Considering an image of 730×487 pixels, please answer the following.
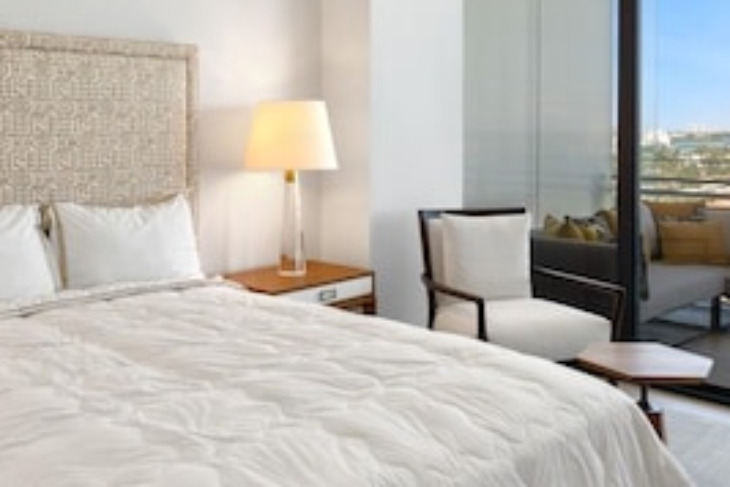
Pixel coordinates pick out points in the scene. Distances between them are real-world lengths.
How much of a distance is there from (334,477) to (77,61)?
2.28 m

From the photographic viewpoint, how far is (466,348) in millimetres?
2346

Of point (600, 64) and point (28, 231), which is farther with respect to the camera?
point (600, 64)

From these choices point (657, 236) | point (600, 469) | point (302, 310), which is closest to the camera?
point (600, 469)

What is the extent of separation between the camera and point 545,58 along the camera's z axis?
4.68 m

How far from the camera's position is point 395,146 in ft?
14.1

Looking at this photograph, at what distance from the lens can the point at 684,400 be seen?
4.20m

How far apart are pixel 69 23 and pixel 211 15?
0.76 m

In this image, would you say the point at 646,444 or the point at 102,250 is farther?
the point at 102,250

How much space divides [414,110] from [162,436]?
302 cm

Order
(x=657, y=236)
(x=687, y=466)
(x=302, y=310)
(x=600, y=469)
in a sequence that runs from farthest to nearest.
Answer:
(x=657, y=236) > (x=687, y=466) > (x=302, y=310) > (x=600, y=469)

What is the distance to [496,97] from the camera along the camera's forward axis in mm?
4881

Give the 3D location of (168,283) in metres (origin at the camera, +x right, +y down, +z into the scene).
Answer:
(-0.75, 0.14, 3.06)

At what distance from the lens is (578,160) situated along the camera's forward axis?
4.56m

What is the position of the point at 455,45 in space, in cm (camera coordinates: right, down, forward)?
(51, -116, 461)

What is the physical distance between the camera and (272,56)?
13.3 ft

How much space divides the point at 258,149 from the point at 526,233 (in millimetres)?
1383

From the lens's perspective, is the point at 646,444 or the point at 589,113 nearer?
the point at 646,444

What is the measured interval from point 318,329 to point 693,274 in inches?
99.8

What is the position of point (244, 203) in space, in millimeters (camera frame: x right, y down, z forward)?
(-613, -214, 4023)

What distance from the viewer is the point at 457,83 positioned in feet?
15.3

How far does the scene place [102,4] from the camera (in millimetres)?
3277

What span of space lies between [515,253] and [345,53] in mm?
1336
